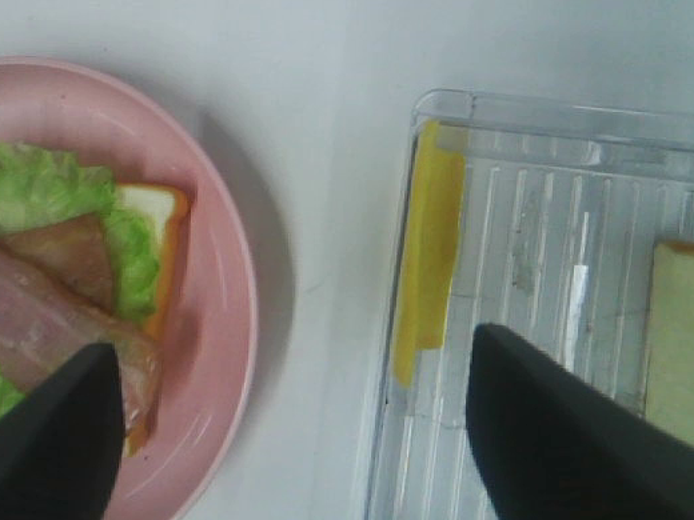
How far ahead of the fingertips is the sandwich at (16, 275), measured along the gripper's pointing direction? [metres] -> Roughly 0.141 meters.
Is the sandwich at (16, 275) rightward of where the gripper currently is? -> Nope.
